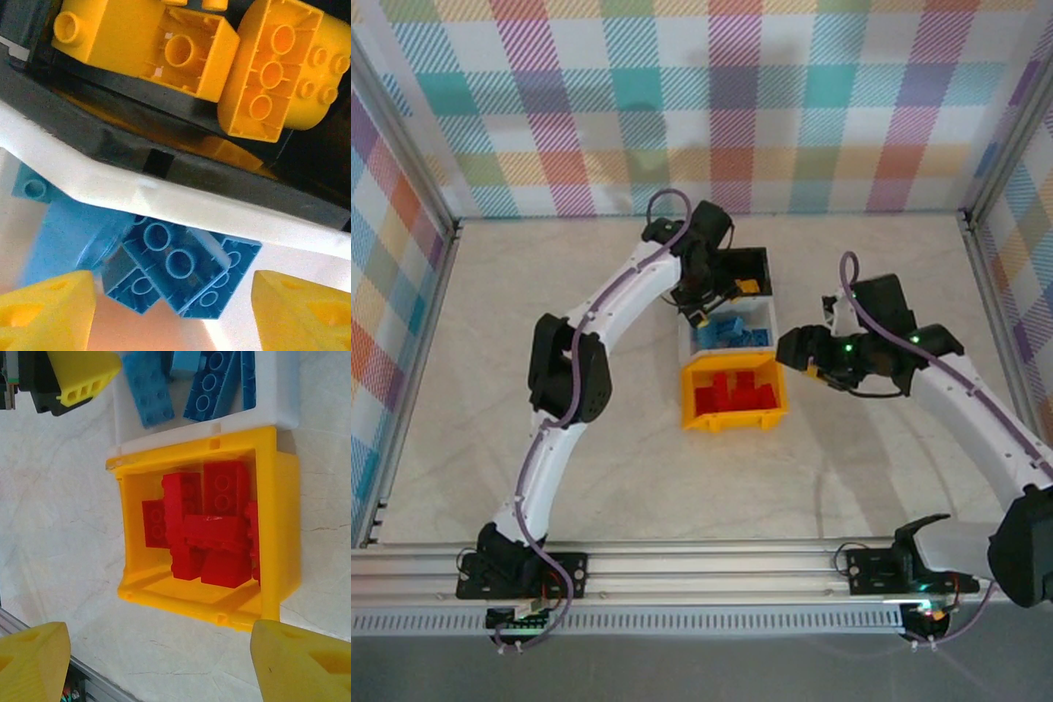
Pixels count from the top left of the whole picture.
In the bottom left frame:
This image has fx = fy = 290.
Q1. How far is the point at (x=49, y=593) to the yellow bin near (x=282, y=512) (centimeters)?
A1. 45.1cm

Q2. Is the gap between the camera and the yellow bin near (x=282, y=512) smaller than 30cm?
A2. yes

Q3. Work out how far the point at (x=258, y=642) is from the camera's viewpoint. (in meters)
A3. 0.089m

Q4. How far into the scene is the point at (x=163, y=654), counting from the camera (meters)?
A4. 0.335m

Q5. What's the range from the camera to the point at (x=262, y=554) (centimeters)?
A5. 16.8cm

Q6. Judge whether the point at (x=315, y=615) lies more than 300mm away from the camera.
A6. no

